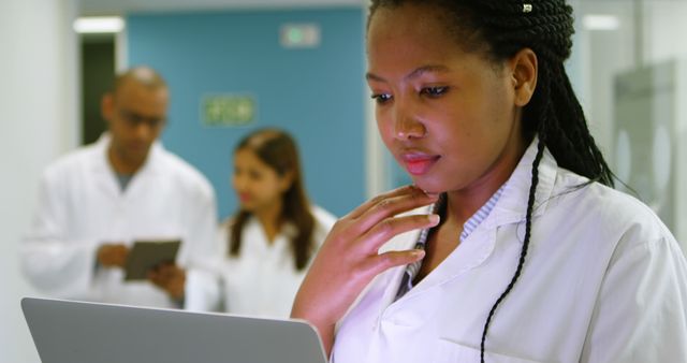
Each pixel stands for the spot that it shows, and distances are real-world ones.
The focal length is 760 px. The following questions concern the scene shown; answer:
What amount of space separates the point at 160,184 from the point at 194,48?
186 cm

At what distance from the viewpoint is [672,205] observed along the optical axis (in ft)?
7.68

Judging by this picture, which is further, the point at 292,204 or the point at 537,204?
the point at 292,204

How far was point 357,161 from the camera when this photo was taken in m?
4.27

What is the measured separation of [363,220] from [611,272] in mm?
317

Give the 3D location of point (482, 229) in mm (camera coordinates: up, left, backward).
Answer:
(-60, -173, -944)

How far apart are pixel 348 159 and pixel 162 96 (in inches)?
71.2

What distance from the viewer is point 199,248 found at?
259 centimetres

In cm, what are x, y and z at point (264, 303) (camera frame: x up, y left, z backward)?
(-40, 26, -247)

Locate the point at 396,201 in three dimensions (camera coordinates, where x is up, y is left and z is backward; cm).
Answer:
(-3, -7, -98)

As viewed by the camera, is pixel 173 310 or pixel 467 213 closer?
pixel 173 310

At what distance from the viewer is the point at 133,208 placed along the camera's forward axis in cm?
258

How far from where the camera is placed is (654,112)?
2.40 m

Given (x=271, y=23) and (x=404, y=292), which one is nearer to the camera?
(x=404, y=292)

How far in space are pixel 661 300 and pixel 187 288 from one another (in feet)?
5.84

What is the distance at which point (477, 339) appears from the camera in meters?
0.87

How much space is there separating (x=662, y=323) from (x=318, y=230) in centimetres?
187

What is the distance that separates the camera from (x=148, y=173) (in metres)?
2.64

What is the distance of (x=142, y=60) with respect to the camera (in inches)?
170

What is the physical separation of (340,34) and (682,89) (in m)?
2.25

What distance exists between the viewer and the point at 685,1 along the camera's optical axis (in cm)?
232

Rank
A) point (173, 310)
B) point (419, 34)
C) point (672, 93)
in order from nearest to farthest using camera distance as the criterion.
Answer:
1. point (173, 310)
2. point (419, 34)
3. point (672, 93)

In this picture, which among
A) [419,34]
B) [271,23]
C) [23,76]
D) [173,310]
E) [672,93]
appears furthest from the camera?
[271,23]
